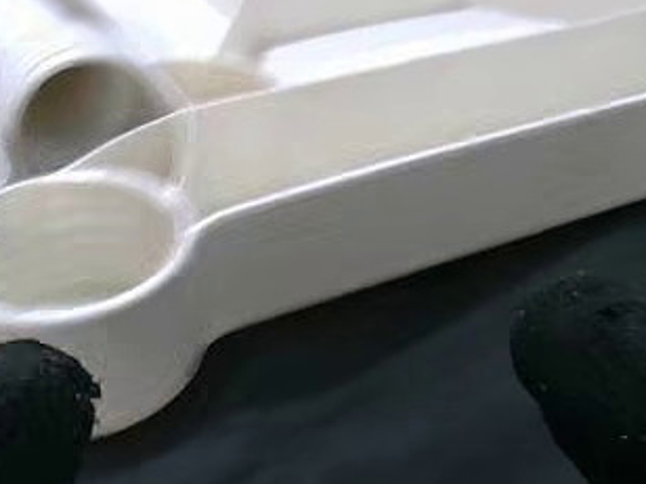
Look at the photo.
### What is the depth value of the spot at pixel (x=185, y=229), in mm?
around 178 mm

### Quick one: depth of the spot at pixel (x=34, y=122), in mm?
around 222 mm

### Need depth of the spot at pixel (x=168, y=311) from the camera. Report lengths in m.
around 0.172 m

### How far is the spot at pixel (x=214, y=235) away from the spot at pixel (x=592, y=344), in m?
around 0.112 m

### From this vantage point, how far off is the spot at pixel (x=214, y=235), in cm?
around 18.6 cm

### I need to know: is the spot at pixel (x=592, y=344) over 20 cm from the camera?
nope

